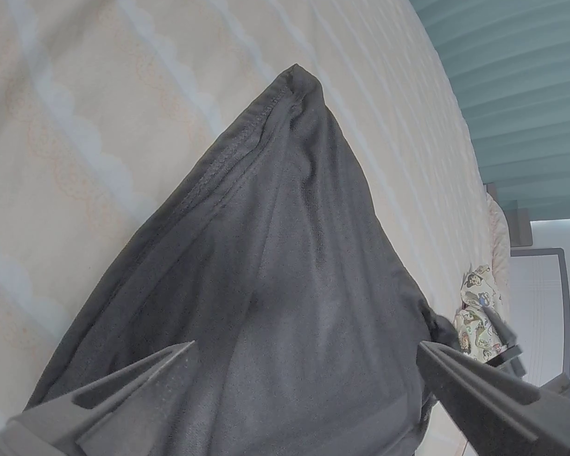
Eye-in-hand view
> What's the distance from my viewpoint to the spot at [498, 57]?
78.0 centimeters
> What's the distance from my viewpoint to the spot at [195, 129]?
15.0 centimeters
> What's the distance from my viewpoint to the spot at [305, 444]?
17.7 centimeters
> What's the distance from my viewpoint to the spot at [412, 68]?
45.8 centimeters
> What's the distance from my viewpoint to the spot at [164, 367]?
7.3 centimeters
